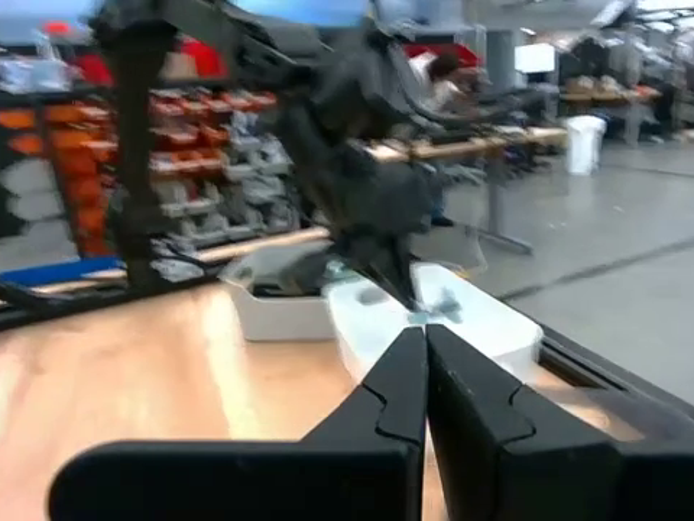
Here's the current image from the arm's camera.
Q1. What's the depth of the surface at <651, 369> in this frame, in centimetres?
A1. It's roughly 172.2 centimetres from the lens.

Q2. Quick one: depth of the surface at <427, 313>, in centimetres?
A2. It's 48.1 centimetres away.

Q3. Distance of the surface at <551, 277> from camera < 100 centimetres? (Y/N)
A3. N

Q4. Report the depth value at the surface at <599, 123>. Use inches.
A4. I'd say 174.2 inches.

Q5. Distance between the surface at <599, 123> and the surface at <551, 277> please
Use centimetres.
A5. That's roughly 266.3 centimetres.

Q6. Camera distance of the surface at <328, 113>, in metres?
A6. The camera is 0.360 metres from the surface at <328, 113>.

